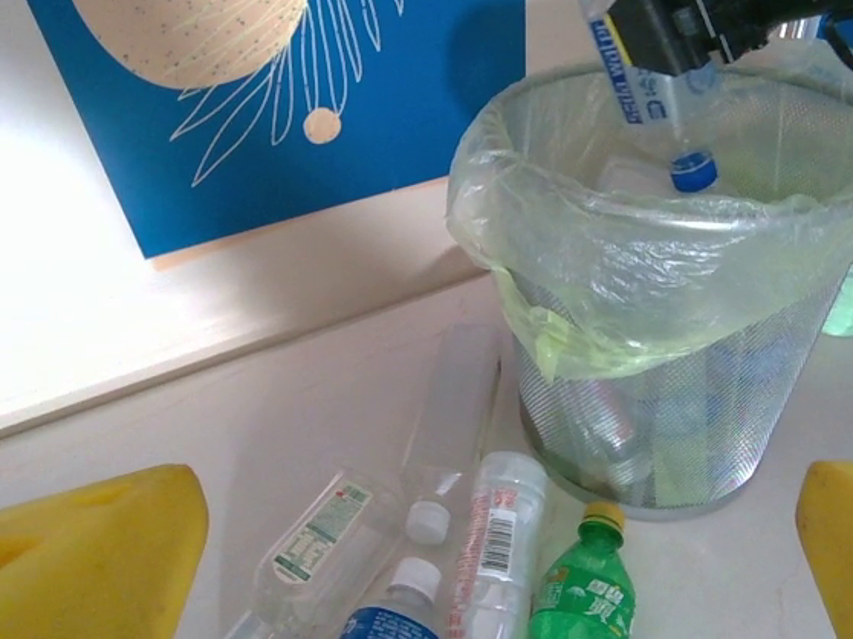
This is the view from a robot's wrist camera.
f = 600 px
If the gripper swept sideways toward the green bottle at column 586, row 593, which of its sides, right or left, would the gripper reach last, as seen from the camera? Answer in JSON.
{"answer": "right"}
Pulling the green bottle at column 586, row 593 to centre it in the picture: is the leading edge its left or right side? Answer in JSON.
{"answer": "left"}
